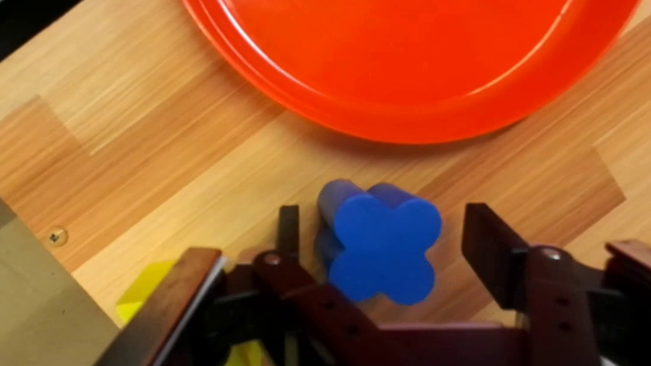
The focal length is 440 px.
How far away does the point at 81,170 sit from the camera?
16.5cm

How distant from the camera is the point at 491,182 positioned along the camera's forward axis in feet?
0.61

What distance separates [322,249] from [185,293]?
0.07m

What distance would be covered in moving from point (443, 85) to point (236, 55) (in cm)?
8.1

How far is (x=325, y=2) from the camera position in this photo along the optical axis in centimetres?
16.6

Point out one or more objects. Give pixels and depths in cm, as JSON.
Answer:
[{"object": "blue block", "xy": [385, 245], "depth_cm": 14.7}, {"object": "orange plate", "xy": [409, 38], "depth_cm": 17.1}]

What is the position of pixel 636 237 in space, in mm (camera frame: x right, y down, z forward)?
(136, 24, 195)

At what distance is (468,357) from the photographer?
89 mm

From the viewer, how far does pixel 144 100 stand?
16.4cm

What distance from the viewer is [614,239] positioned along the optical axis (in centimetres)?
19.5

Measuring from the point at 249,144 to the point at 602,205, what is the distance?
0.15 meters

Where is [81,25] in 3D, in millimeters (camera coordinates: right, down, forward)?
(-89, -58, 158)

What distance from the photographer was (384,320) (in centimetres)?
18.7

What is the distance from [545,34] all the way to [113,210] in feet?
0.60

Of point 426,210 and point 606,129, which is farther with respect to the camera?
point 606,129

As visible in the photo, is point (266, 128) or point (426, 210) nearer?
point (426, 210)

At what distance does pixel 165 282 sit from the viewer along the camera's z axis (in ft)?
0.35
